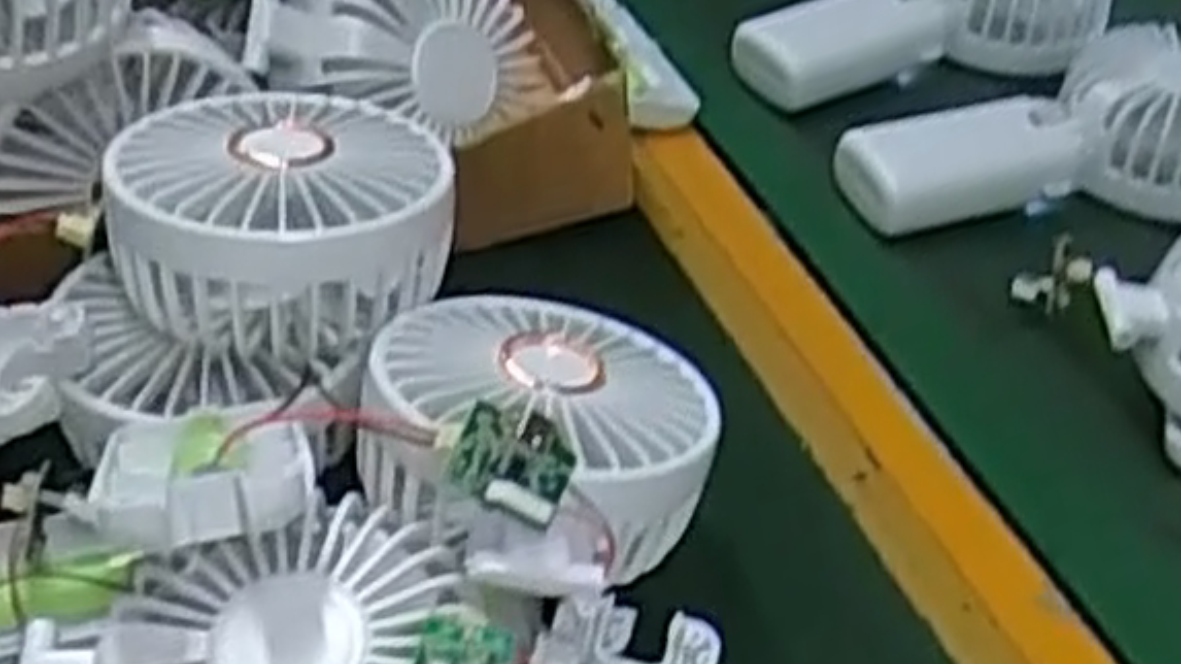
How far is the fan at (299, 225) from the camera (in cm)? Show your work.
Endpoints: (105, 225), (455, 225)
Actual span ≈ 9.1 cm
Span in pixels = 455 - 105 = 350 px
Focal length ≈ 1570 px
Distance from the camera = focal length * actual span / span in pixels = 1570 * 9.1 / 350 = 40.8 cm
